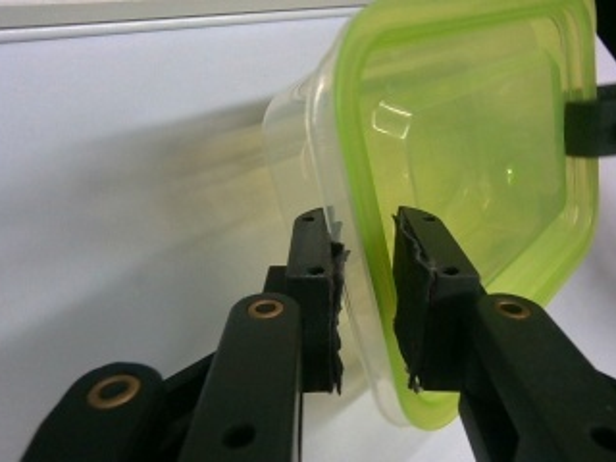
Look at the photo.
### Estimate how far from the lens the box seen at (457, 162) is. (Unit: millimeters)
169 mm

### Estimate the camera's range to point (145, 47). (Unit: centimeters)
16.2 cm

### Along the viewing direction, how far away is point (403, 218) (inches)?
4.0 in

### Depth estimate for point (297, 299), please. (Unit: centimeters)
7.8 cm

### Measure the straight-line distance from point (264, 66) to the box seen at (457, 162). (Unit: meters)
0.093 m

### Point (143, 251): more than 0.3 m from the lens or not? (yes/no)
no

